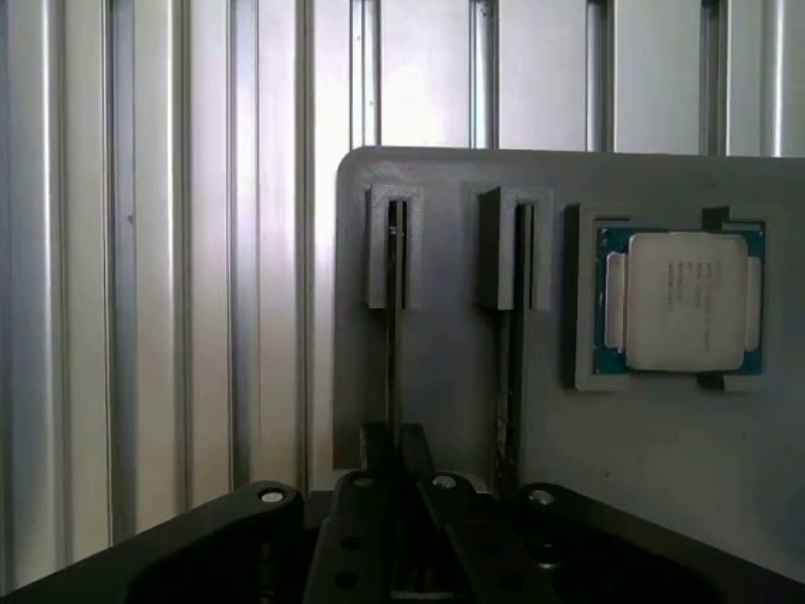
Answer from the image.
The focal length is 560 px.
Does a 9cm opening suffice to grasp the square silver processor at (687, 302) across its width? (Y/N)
Y
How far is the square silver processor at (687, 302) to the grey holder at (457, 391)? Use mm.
Around 75mm
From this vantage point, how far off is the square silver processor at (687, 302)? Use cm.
Around 16.9cm
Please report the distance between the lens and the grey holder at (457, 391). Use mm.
Around 181mm
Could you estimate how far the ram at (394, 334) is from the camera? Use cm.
Around 17.0cm
